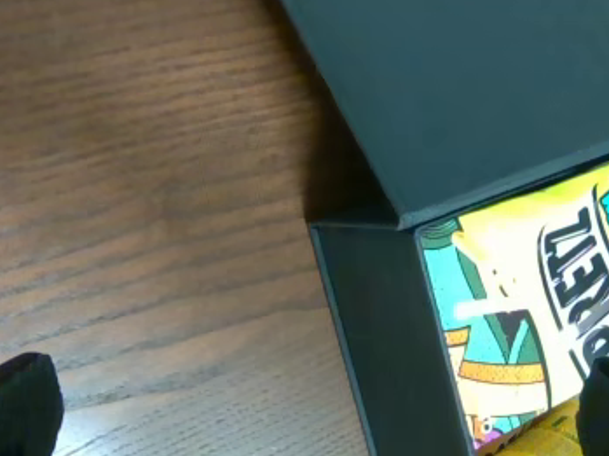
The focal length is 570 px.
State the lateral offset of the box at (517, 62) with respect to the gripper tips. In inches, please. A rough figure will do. right: 3 in
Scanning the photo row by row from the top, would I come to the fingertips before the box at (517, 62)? no
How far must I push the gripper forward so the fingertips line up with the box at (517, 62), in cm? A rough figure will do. roughly 15 cm
